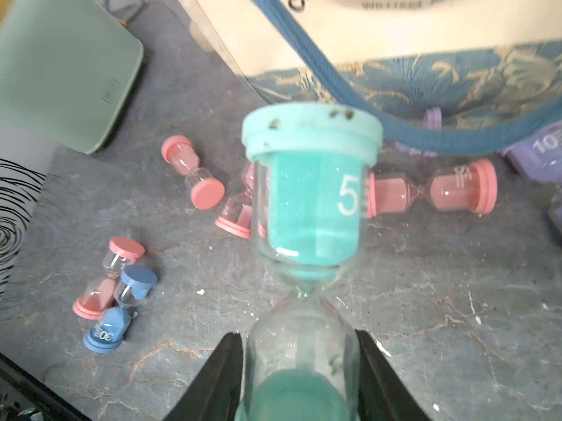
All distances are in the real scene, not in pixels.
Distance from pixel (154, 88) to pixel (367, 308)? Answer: 49.3 centimeters.
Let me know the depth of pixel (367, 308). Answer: 22.9 centimeters.
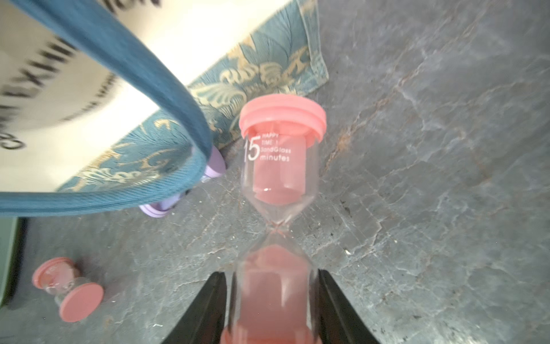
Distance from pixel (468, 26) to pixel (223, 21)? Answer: 19.9 centimeters.
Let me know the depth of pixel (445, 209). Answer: 14.4 centimeters.
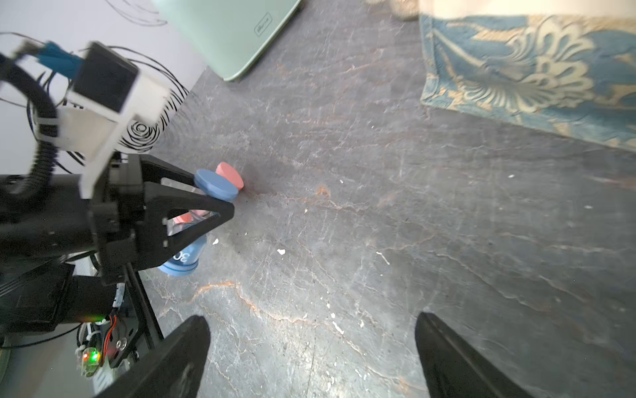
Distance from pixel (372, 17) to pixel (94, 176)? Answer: 38.0 centimeters.
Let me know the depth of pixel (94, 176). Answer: 15.4 centimeters.
